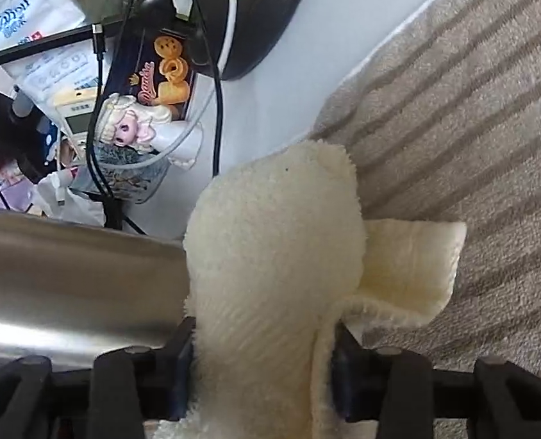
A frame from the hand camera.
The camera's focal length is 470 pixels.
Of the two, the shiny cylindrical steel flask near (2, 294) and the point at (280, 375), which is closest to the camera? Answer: The point at (280, 375).
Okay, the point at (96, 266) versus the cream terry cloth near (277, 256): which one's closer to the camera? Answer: The cream terry cloth near (277, 256).
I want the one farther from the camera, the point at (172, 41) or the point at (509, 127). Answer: The point at (172, 41).
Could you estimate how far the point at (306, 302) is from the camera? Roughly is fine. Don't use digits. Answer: One hundred nineteen millimetres.
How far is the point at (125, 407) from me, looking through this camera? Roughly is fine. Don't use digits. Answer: Seventy-one millimetres.
